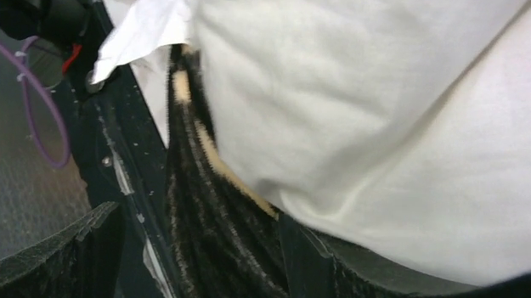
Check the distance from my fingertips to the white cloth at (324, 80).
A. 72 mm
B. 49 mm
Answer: A
